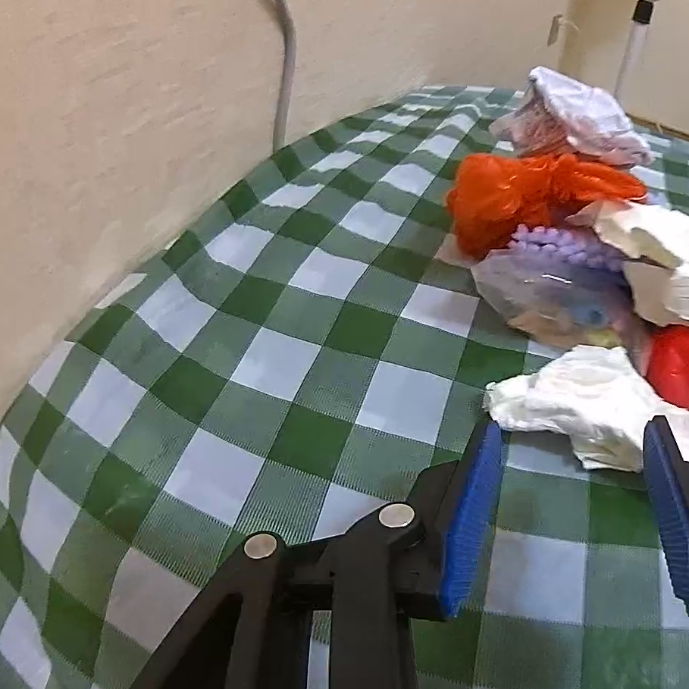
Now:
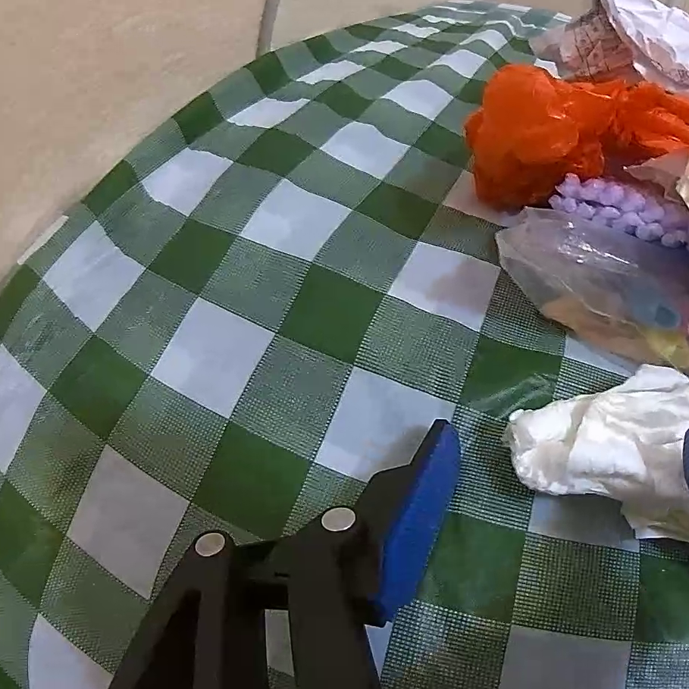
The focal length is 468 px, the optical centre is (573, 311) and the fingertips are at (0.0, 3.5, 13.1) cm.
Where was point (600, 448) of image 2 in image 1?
[548, 394]
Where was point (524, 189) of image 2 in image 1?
[493, 242]
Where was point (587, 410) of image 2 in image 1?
[538, 375]
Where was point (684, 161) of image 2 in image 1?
[599, 206]
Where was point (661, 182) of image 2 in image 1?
[584, 223]
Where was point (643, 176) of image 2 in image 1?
[579, 222]
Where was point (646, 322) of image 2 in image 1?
[583, 322]
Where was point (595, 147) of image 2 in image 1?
[542, 205]
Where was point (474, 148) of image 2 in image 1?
[454, 215]
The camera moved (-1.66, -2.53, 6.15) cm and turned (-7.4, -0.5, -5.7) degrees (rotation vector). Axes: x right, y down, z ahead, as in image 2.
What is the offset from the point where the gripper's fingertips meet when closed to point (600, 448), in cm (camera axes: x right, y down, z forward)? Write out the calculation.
In image 1: (548, 394)
Lens distortion: small
Corrected for the turn = (548, 394) rotated by (7.4, 0.5, 5.7) degrees = (547, 330)
Parallax in y = 330 - 448 = -118 px
Pixels from centre = 330 - 311 = 19 px
Depth = (focal length × move down - pixels from centre × move ahead) / parallax = (468 × (-2.53) - 19 × 6.15) / (-118) = (-1184.04 - 116.85) / (-118) = -1300.89 / (-118) = 11.0 cm
Right of the camera = (x - centre x) × depth / focal length = (600 - 573) × 11.0 / 468 = 0.6 cm
Down from the camera = (y - centre y) × depth / focal length = (448 - 311) × 11.0 / 468 = 3.2 cm
Offset = (right, down, depth) - fingertips = (0.6, 3.2, 11.0) - (0.0, 3.5, 13.1) = (0.6, -0.3, -2.1) cm
Between the fingers? yes
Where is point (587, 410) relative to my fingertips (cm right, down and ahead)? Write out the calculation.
In image 1: (538, 375)
Lens distortion: small
Corrected for the turn = (538, 375) rotated by (7.4, 0.5, 5.7) degrees = (539, 311)
Parallax in y = 311 - 410 = -99 px
Pixels from centre = 311 - 311 = 0 px
Depth = (focal length × move down - pixels from centre × move ahead) / parallax = (468 × (-2.53) - 0 × 6.15) / (-99) = (-1184.04 - 0) / (-99) = -1184.04 / (-99) = 12.0 cm
Right of the camera = (x - centre x) × depth / focal length = (587 - 573) × 12.0 / 468 = 0.4 cm
Down from the camera = (y - centre y) × depth / focal length = (410 - 311) × 12.0 / 468 = 2.5 cm
Offset = (right, down, depth) - fingertips = (0.4, 2.5, 12.0) - (0.0, 3.5, 13.1) = (0.4, -1.0, -1.1) cm
Between the fingers? maybe
